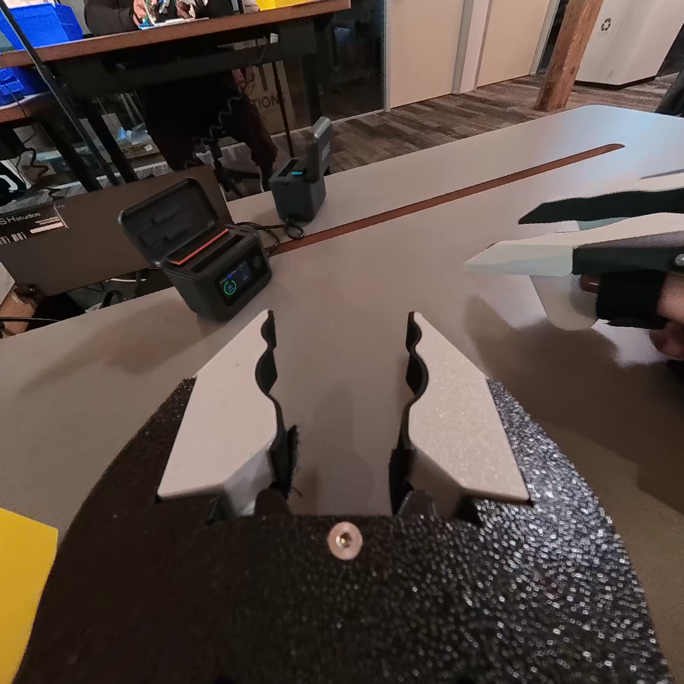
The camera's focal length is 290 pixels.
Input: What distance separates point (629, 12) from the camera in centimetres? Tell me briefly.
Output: It's roughly 267.0 cm from the lens.
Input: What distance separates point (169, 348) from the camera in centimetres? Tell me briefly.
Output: It's roughly 23.7 cm from the lens.
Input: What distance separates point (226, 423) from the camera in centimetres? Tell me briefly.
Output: It's roughly 7.6 cm from the lens.
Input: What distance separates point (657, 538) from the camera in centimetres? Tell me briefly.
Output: It's roughly 12.8 cm from the lens.
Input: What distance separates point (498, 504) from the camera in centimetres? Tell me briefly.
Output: It's roughly 5.9 cm from the lens.
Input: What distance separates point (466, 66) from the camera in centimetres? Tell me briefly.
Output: It's roughly 336.3 cm from the lens.
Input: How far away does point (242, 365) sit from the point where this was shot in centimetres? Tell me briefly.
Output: Roughly 9.6 cm.
